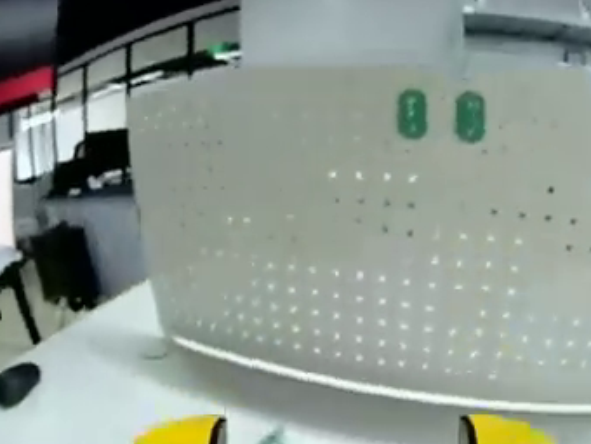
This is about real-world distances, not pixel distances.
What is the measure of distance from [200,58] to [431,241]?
13.296 feet

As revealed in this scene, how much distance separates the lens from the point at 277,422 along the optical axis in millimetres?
367

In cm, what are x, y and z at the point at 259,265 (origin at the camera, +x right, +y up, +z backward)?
(-4.2, -5.0, -42.3)

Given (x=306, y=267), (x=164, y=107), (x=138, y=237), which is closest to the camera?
(x=306, y=267)

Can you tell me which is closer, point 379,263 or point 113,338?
point 379,263

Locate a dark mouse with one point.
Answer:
(16, 382)

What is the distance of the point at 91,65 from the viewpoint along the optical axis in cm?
444.4

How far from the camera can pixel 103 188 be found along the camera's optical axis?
2617 millimetres

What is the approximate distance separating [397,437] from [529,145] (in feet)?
1.036

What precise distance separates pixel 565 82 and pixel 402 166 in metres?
0.174

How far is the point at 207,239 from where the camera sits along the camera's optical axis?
1.469ft

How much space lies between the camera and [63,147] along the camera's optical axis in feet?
15.879

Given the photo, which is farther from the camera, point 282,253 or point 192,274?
point 192,274

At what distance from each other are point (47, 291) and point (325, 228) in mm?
2920

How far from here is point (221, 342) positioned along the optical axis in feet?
1.605

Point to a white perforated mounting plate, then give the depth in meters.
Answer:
(423, 234), 0.332 meters

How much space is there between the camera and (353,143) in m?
0.340

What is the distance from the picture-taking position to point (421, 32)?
7.827 feet

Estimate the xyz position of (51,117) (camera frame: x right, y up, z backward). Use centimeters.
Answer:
(-389.8, 168.5, -473.0)
